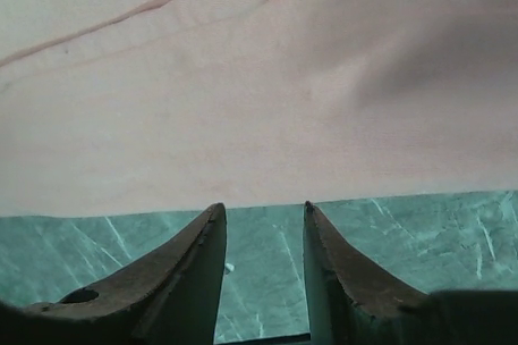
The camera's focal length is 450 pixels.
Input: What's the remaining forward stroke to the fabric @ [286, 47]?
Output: 6 centimetres
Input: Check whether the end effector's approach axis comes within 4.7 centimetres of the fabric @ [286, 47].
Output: yes
